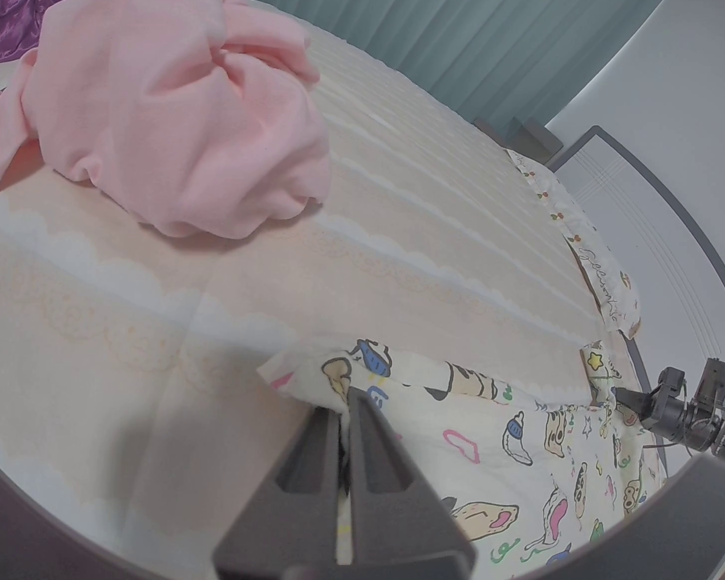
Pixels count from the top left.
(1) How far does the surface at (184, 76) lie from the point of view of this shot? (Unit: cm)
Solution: roughly 5.3 cm
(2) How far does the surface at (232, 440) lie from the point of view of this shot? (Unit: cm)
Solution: roughly 7.3 cm
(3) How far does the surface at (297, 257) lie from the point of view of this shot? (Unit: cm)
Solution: roughly 12.2 cm
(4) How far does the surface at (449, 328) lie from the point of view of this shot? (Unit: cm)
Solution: roughly 15.9 cm
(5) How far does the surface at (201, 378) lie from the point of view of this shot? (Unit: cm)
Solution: roughly 7.6 cm
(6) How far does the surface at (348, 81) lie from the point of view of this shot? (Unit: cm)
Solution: roughly 33.5 cm
